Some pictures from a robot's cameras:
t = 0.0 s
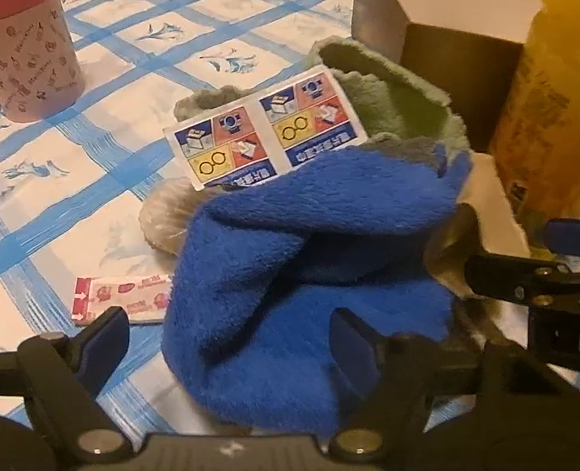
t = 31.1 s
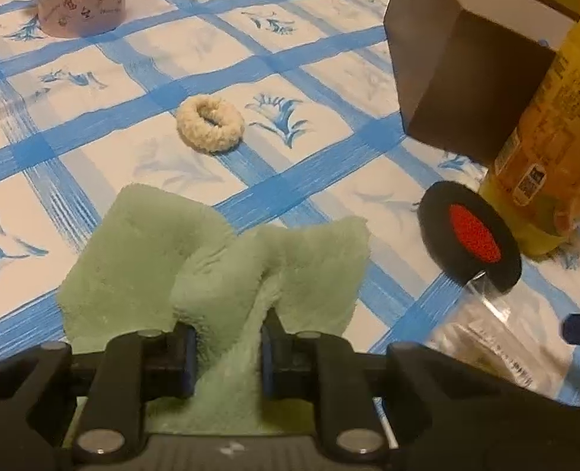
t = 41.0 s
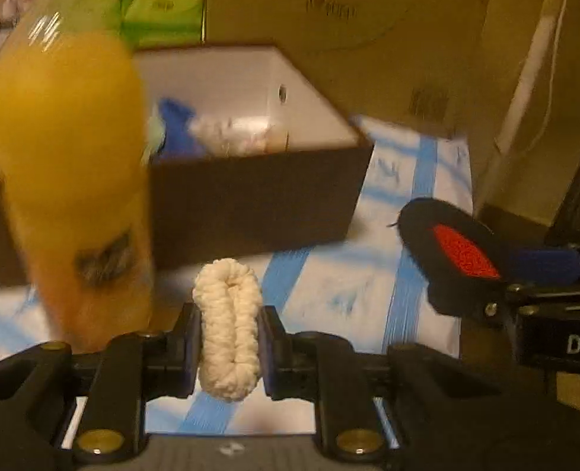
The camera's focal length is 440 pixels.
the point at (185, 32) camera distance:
63.2 cm
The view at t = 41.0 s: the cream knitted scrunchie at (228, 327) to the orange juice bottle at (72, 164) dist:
11.1 cm
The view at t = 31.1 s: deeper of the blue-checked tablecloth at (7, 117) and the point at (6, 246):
The blue-checked tablecloth at (7, 117)
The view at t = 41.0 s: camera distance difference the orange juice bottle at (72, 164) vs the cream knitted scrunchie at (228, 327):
4.0 cm
